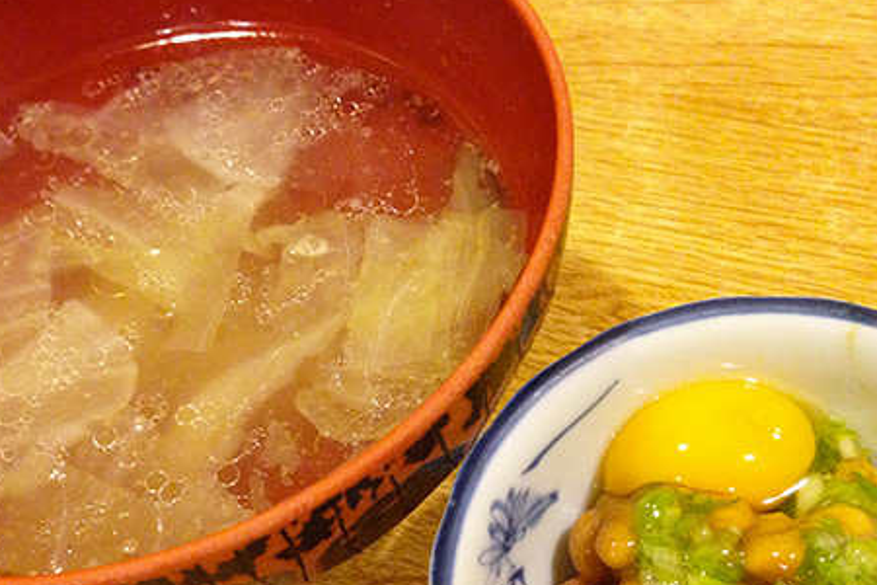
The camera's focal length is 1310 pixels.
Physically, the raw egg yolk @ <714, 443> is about 3cm in length.
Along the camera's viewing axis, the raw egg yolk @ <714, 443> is 20cm out.
